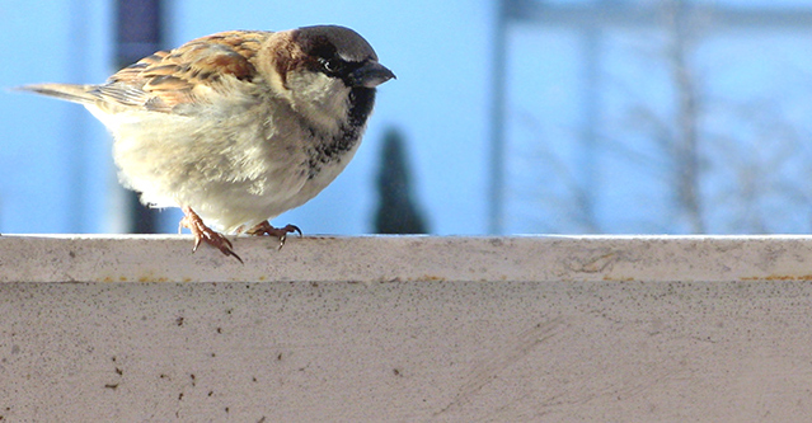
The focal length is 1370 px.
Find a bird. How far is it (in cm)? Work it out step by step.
Pixel: (236, 125)
Endpoints: (20, 89), (394, 76)
Size in pixels = sqrt((394 - 20)^2 + (89 - 76)^2) = 374 px
Real size: about 13.5 cm
Distance = focal length * real size / size in pixels = 1370 * 13.5 / 374 = 49.5 cm
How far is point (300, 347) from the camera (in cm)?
41.1
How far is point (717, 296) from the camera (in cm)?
41.9
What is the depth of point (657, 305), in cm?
41.8
